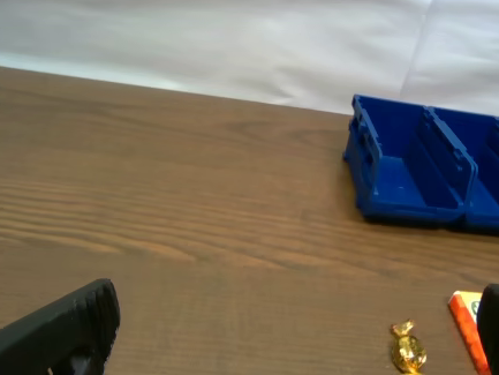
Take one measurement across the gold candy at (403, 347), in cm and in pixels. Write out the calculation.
Actual span ≈ 2.1 cm
Edges: (391, 348), (421, 347)
Span in the image = √((421 − 391)² + (348 − 347)²) = 30 px
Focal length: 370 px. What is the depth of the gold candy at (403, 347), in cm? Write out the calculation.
Depth = focal length × actual span / span in the image = 370 × 2.1 / 30 = 25.9 cm
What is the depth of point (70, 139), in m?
0.433
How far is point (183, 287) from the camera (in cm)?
28.8
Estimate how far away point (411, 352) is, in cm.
26.2
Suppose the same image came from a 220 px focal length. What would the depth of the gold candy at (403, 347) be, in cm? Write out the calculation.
Depth = focal length × actual span / span in the image = 220 × 2.1 / 30 = 15.4 cm
